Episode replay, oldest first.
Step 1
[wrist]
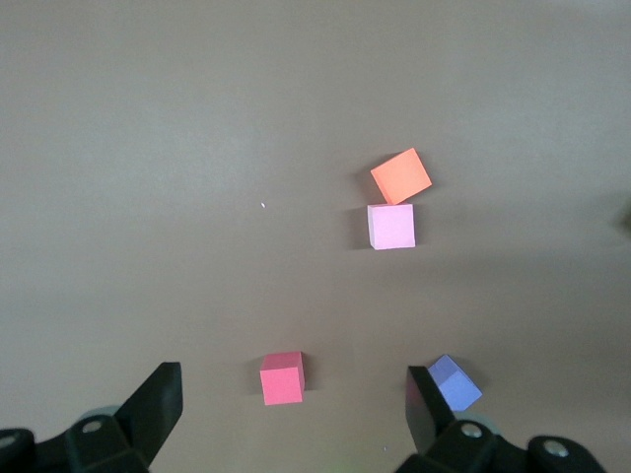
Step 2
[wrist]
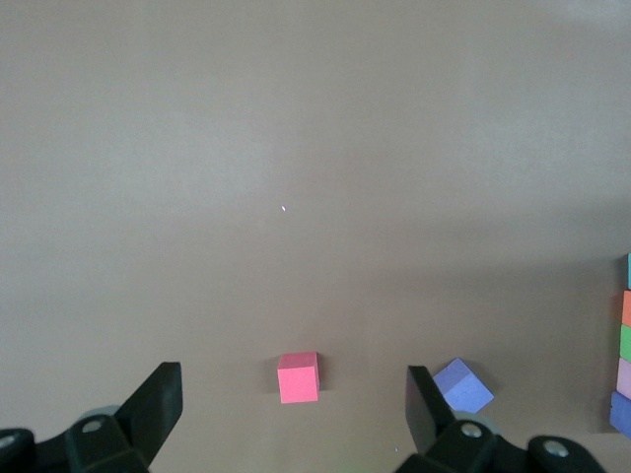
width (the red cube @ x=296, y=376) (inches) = 2.6
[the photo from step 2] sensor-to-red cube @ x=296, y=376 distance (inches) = 24.2
